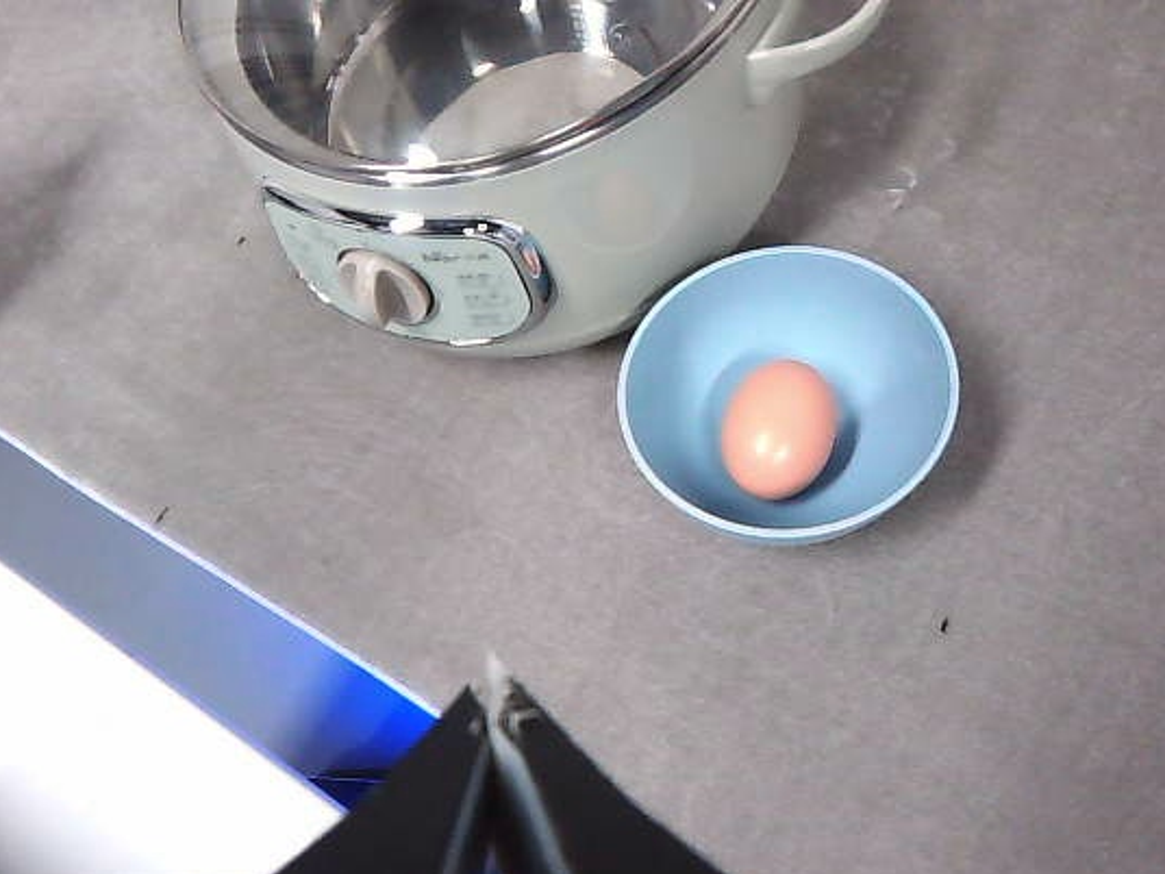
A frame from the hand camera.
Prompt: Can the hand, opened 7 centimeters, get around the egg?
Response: yep

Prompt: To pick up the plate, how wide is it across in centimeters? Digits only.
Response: 11.9

